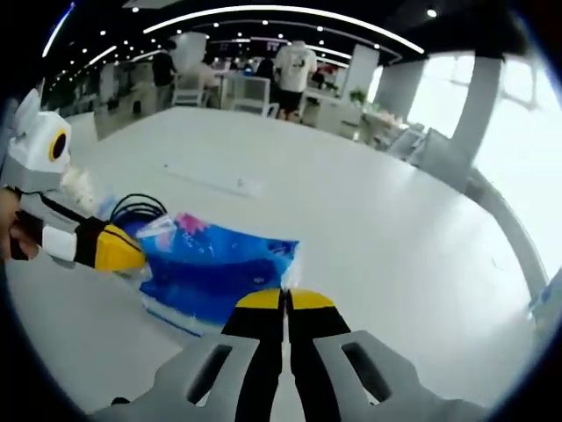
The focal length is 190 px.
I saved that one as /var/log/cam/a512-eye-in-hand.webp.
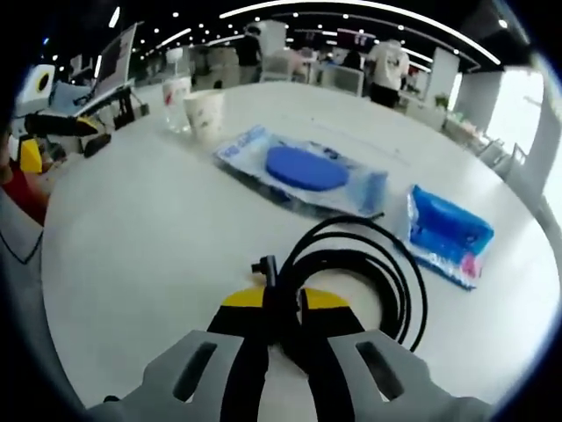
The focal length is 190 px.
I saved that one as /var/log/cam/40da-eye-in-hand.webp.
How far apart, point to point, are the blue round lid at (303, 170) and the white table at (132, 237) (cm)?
20
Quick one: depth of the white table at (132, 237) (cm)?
14
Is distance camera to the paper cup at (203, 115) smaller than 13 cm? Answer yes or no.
No.
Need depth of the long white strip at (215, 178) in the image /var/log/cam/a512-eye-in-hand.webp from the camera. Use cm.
37
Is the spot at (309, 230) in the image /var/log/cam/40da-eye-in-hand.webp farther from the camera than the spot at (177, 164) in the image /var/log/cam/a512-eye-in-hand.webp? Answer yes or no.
No.
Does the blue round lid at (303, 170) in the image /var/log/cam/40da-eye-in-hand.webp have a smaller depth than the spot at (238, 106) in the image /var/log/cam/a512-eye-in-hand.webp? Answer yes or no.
Yes.
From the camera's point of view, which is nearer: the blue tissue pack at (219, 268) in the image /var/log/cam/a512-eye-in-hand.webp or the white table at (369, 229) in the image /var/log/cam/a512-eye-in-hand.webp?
blue tissue pack
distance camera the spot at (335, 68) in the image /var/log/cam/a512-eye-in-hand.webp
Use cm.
385
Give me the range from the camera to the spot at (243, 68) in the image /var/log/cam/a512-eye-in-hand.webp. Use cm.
250
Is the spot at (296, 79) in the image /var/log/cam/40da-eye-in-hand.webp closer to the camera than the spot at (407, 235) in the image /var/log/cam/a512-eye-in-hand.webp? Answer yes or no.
No.
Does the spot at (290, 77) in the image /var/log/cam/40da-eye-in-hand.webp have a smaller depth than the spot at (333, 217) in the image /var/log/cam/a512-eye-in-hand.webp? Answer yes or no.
No.
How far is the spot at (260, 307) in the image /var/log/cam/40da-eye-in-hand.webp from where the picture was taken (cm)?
8
